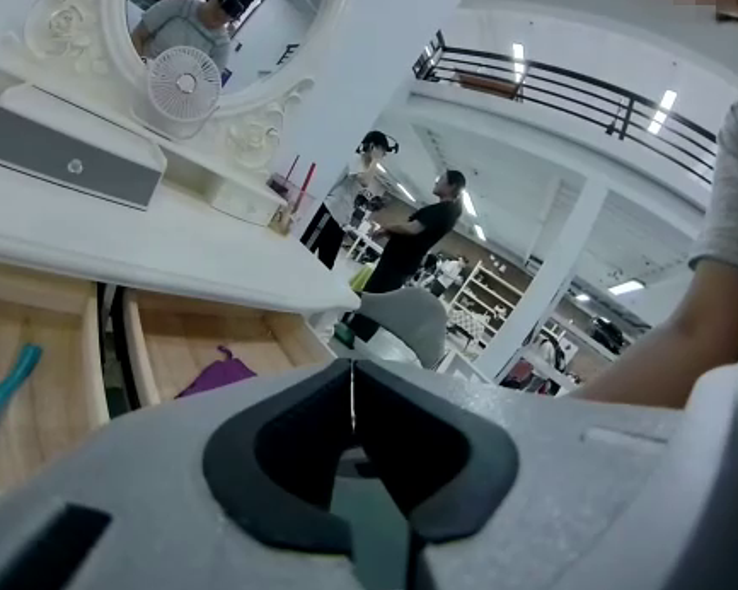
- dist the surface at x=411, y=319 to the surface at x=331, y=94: 101.9 cm
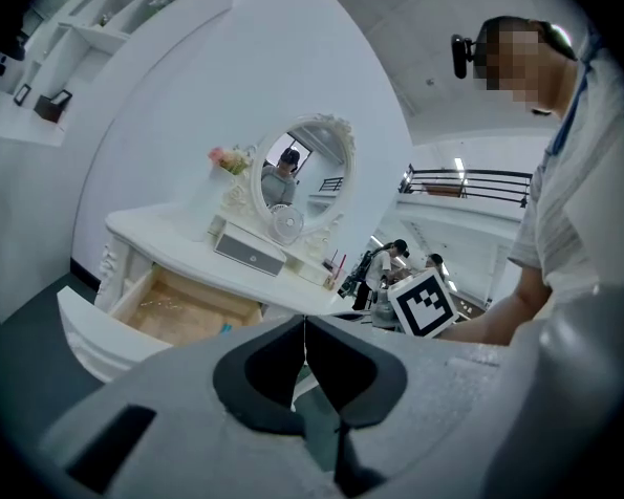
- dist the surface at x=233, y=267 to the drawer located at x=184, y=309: 18.2 cm
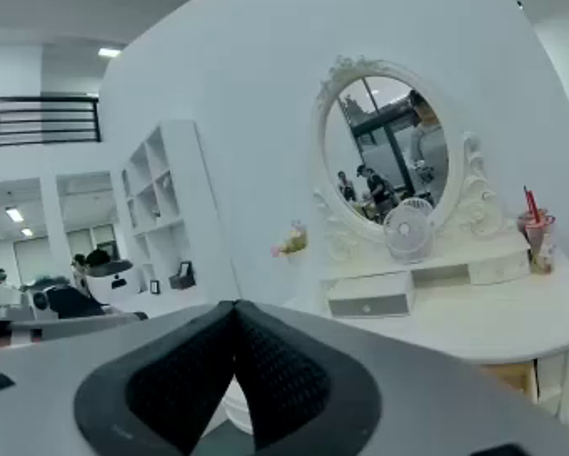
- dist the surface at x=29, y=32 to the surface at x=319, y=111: 483.1 cm
